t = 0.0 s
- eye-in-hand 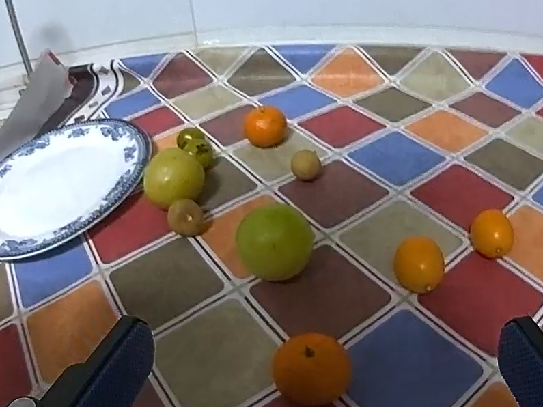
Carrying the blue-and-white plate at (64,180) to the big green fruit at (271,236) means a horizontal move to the right in the frame.
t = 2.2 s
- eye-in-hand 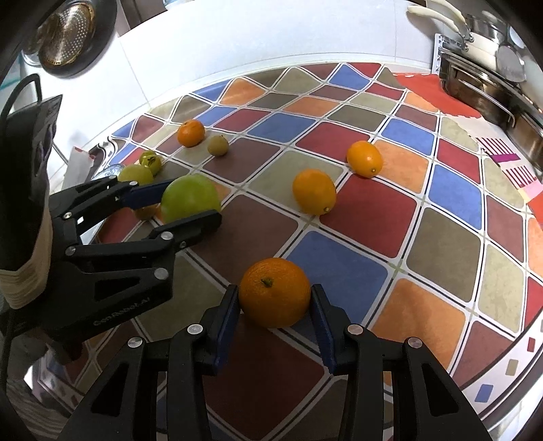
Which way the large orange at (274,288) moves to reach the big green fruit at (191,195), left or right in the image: left.
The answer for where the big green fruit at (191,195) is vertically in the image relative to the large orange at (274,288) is up.
